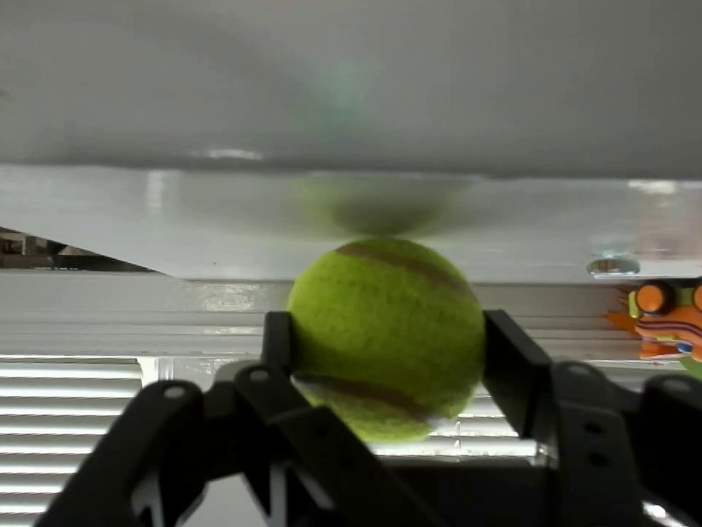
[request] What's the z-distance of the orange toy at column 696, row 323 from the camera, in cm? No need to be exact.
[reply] The depth is 40 cm.
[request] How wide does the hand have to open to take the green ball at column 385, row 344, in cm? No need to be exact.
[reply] 5 cm wide.
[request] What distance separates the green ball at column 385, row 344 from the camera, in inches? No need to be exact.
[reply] About 5 in.
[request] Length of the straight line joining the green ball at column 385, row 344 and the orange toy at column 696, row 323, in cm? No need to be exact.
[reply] I get 38 cm.
